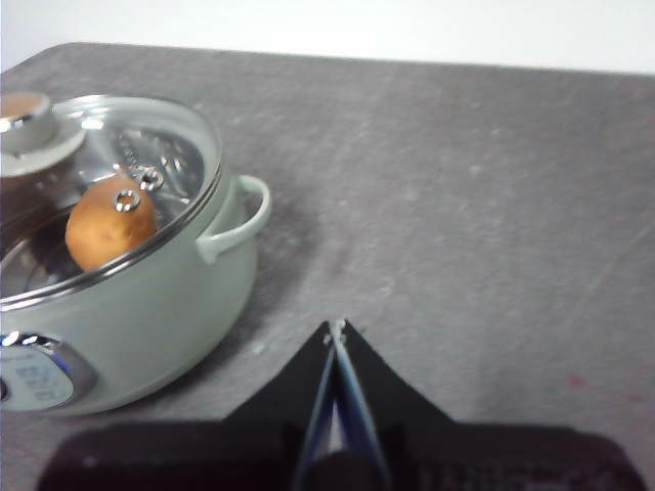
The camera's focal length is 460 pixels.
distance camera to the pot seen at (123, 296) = 27.0 cm
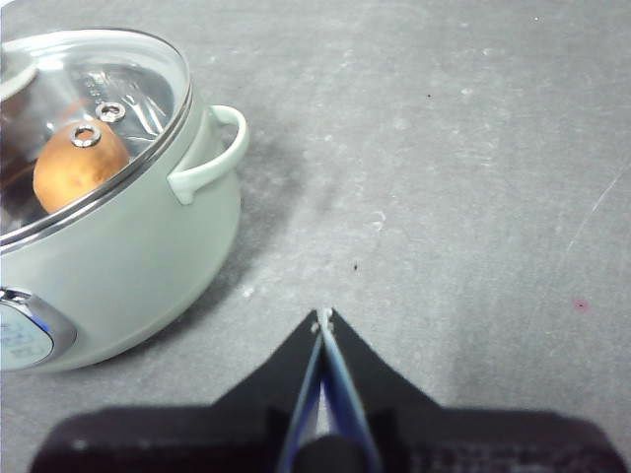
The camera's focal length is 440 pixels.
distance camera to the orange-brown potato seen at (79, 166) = 30.9 cm
